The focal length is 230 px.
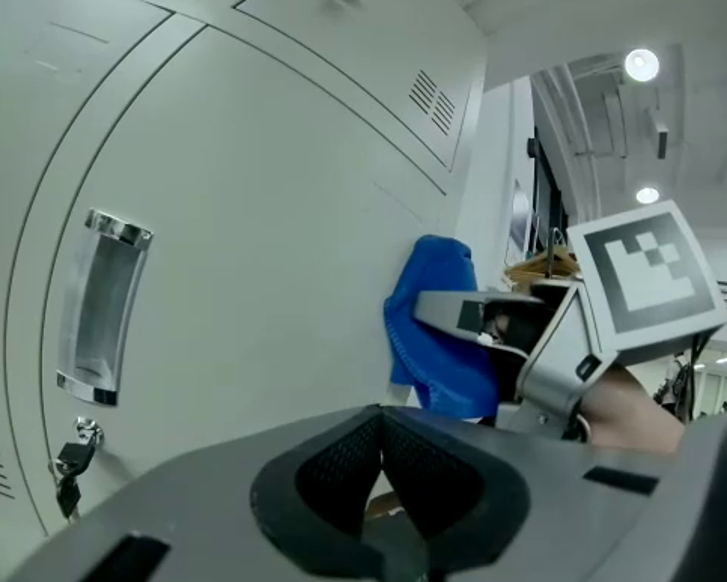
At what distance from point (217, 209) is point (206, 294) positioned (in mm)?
49

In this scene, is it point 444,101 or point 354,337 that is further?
point 444,101

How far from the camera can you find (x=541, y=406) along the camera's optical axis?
8.3 cm

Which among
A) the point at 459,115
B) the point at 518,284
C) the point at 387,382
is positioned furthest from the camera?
the point at 518,284

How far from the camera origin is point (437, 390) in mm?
135

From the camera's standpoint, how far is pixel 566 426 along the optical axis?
0.072m

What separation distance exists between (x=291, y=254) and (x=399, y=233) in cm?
9.7

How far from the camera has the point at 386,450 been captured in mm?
96

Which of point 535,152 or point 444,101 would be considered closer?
point 444,101

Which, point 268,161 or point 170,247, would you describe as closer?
point 170,247

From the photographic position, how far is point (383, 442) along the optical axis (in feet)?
0.321

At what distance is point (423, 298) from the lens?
17.0 cm

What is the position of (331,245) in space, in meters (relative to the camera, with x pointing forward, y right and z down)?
(0.161, -0.023, -0.032)

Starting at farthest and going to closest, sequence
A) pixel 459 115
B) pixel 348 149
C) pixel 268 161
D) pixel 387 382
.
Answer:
pixel 459 115 → pixel 387 382 → pixel 348 149 → pixel 268 161

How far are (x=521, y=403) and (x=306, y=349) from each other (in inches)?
5.55

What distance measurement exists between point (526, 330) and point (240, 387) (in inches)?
6.92

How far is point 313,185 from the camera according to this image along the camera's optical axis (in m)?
0.148

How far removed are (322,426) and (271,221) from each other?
0.119m

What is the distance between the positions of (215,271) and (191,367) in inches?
2.36

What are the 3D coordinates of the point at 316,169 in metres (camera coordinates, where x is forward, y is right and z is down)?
(0.148, -0.034, -0.086)

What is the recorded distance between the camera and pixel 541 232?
2.628 meters

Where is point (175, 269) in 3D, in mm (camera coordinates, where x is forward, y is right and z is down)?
(108, -106, -12)

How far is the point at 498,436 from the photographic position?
0.222ft
